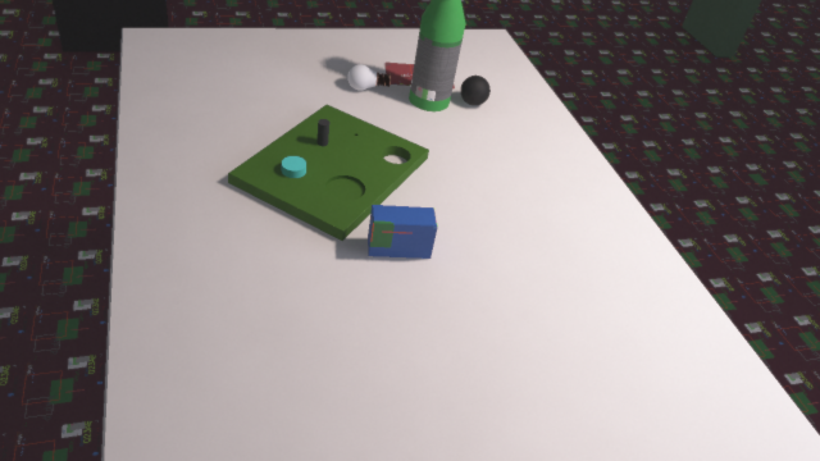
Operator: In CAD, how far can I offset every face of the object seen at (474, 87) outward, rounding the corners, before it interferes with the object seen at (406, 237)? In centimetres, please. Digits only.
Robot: 24.7
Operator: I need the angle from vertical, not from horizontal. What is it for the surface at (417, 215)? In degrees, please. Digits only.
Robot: 90
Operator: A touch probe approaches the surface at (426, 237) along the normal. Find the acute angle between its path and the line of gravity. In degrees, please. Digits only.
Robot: 90
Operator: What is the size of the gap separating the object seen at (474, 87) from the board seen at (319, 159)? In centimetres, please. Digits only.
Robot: 12.1
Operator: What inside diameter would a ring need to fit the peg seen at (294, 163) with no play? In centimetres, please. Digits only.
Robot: 2.4
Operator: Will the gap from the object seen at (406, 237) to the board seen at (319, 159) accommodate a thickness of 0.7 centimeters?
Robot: yes
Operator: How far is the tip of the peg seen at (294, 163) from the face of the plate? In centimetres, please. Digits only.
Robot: 0.9
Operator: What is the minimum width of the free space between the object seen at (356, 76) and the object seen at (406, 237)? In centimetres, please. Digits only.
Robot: 25.2
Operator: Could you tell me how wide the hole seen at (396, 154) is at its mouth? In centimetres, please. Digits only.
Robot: 3.1
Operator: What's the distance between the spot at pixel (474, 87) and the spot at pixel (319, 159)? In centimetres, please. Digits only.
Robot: 22.8
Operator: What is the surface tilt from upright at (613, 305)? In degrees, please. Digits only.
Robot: 90
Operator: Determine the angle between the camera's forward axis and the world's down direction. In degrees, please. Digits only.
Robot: 49
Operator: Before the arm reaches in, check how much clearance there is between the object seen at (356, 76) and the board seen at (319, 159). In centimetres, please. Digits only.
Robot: 5.7
